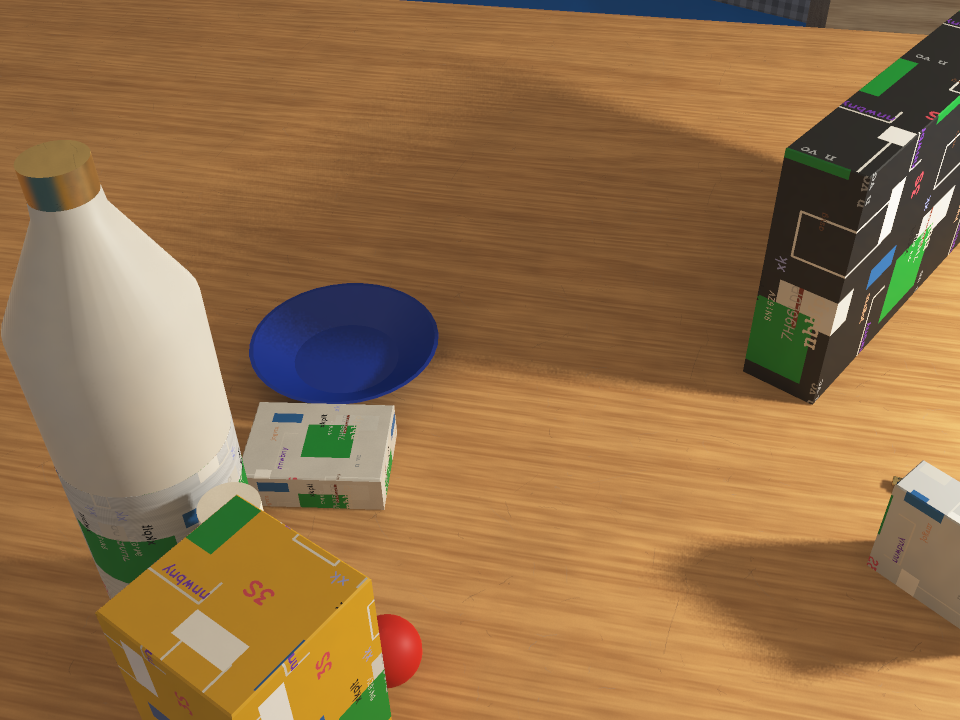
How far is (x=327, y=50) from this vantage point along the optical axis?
1215 millimetres

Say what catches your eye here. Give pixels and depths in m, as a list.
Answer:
- plate (343, 343): 0.810 m
- box (321, 454): 0.687 m

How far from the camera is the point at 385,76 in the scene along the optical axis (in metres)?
1.161

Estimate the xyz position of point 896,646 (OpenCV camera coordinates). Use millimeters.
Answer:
(239, 164, 602)

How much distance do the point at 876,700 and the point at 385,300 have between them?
1.483 feet

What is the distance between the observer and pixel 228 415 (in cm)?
52.6

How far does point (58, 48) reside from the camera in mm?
1235

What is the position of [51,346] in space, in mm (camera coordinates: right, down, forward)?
(-180, -6, 441)

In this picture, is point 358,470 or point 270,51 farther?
point 270,51

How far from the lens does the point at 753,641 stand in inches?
23.87

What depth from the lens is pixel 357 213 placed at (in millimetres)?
955

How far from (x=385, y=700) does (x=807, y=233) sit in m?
0.417

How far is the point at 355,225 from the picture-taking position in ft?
3.084

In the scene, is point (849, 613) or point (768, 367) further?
point (768, 367)

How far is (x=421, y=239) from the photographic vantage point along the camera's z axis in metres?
0.921

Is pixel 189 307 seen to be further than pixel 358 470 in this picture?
No

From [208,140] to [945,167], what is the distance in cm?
68.9

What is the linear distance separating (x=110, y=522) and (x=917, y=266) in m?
0.624
